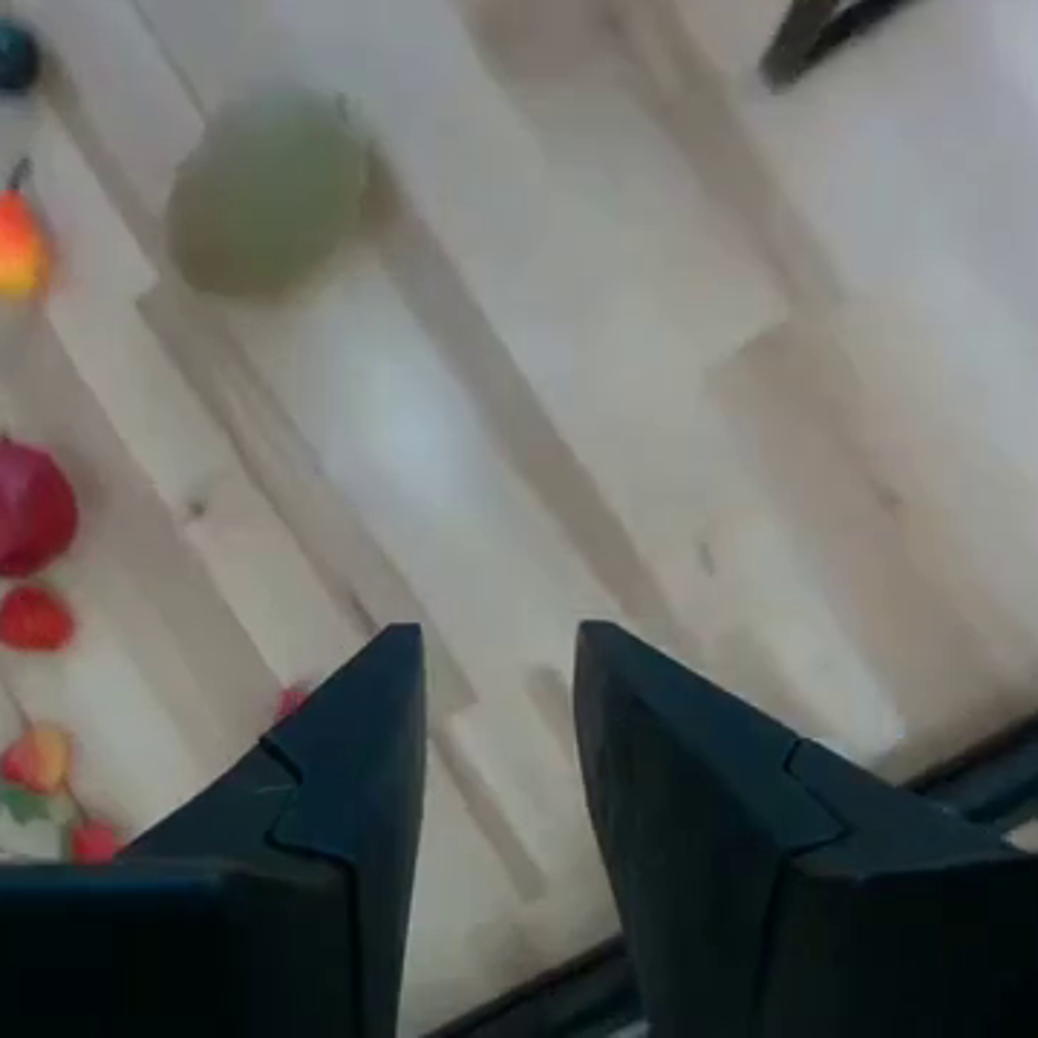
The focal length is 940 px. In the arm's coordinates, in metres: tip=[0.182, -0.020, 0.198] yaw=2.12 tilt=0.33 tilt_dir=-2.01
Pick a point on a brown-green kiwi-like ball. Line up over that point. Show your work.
Brown-green kiwi-like ball: pixel (269, 191)
Spot straight below the gripper: (575, 518)
Offset right in the picture: about -0.089 m
Offset up in the picture: about 0.098 m
Picture right, in the arm's axes = (cos(yaw), sin(yaw)) = (cos(2.12), sin(2.12)) = (-0.522, 0.853)
Picture up, in the arm's axes = (-sin(yaw), cos(yaw)) = (-0.853, -0.522)
Move = offset right * picture right + offset up * picture up = -0.089 * (-0.522, 0.853) + 0.098 * (-0.853, -0.522) = (-0.037, -0.127) m
New position = tip + move = (0.182, -0.020) + (-0.037, -0.127) = (0.145, -0.147) m
Length of the move = sqrt((-0.037)^2 + (-0.127)^2) = 0.132 m
Lined up before moving (within 0.02 m)? 0.132 >= 0.02, so no
